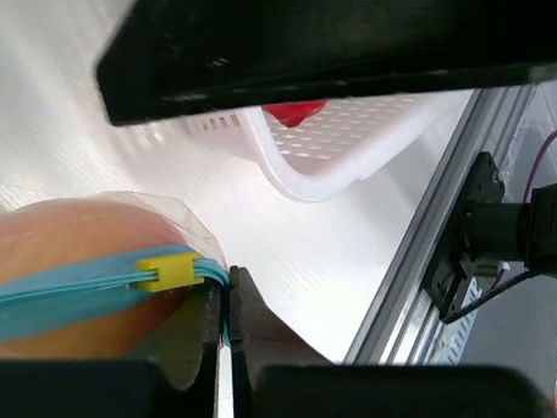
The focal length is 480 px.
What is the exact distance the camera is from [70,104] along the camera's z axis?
0.835 ft

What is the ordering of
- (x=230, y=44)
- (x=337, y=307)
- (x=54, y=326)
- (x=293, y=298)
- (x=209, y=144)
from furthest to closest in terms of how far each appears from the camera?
(x=337, y=307), (x=293, y=298), (x=209, y=144), (x=54, y=326), (x=230, y=44)

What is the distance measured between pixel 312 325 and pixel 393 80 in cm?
32.4

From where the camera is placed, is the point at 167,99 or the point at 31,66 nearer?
the point at 167,99

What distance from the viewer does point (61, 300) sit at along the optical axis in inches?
4.77

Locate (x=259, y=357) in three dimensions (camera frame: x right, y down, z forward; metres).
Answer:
(-0.003, 0.024, 0.078)

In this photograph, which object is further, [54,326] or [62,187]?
[62,187]

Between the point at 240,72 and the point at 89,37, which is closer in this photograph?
the point at 240,72

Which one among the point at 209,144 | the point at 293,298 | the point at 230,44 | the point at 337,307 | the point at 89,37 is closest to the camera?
the point at 230,44

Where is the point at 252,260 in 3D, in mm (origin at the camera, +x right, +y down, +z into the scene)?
(-19, 37, 343)

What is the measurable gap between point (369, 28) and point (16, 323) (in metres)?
0.114

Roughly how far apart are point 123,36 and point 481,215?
19.95 inches

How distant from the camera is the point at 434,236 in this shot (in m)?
0.513

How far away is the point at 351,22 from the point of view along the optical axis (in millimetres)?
82

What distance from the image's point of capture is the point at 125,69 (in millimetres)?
84

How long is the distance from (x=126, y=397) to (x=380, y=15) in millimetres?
73

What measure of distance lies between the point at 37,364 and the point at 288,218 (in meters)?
0.338

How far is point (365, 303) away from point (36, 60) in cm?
32.7

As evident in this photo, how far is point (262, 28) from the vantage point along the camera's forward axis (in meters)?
0.082

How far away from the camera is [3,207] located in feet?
0.751

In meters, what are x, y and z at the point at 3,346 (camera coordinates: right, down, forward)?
(-0.076, 0.038, 0.124)

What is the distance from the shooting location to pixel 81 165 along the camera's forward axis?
0.847 ft

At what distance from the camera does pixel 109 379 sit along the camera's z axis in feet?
0.103
